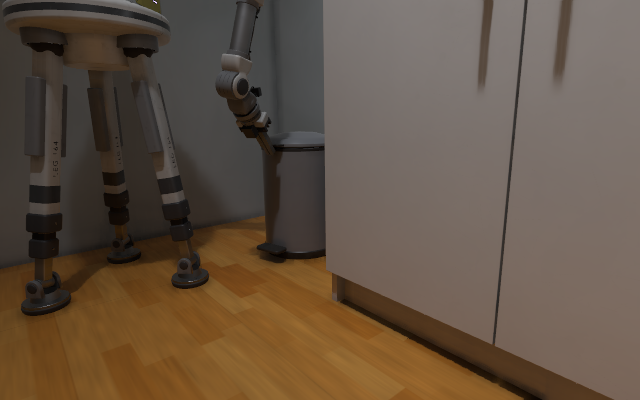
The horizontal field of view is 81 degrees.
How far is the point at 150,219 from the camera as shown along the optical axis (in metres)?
1.392

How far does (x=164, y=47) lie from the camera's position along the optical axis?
1332 mm

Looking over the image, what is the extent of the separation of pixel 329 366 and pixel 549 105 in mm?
533

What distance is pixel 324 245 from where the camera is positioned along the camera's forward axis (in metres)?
1.190

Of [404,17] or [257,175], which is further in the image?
[257,175]

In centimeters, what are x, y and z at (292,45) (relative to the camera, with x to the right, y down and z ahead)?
(-11.2, -62.8, 152.3)

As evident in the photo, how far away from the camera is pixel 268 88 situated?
1626 mm

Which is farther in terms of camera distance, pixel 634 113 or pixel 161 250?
pixel 161 250

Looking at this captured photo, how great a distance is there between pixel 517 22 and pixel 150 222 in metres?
1.307

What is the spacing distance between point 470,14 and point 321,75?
3.052 ft

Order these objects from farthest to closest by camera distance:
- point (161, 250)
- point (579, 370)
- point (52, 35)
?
point (161, 250), point (52, 35), point (579, 370)

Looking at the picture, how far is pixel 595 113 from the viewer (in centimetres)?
43.9

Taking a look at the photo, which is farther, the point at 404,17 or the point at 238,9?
the point at 238,9

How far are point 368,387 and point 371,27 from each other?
0.620m

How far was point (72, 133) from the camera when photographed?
47.11 inches

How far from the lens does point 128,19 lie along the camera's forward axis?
80.0cm

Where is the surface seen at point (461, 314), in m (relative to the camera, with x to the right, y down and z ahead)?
(0.233, 0.189, 0.617)

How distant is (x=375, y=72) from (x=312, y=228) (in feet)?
1.925

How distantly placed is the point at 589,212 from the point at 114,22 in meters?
0.912

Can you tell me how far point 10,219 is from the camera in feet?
3.707

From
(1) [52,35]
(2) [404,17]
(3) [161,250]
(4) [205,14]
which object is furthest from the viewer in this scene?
(4) [205,14]

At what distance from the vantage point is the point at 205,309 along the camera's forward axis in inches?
34.35

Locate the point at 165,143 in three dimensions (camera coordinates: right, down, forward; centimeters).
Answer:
(-38.4, -14.0, 93.0)
